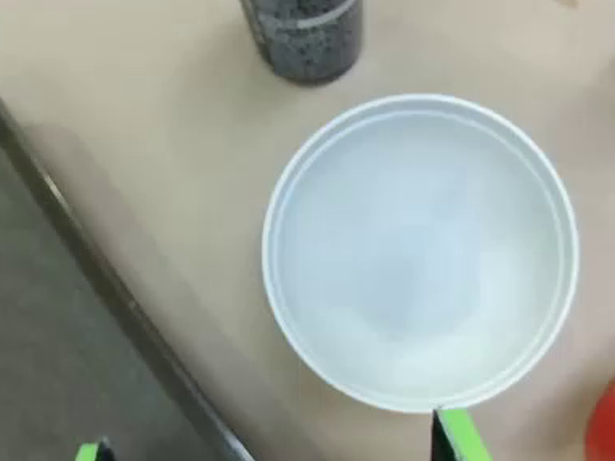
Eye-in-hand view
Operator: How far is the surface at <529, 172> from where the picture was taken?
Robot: 20.9 centimeters.
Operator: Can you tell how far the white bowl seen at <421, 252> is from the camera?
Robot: 24.4 centimeters.
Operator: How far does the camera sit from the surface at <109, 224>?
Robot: 25.4 centimeters.
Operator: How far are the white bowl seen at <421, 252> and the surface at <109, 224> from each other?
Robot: 13.9 centimeters.
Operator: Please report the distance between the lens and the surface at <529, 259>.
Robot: 23.0 centimeters.
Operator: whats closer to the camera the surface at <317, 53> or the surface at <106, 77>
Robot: The surface at <317, 53>.
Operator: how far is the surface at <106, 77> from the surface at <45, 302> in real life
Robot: 11.4 centimeters.
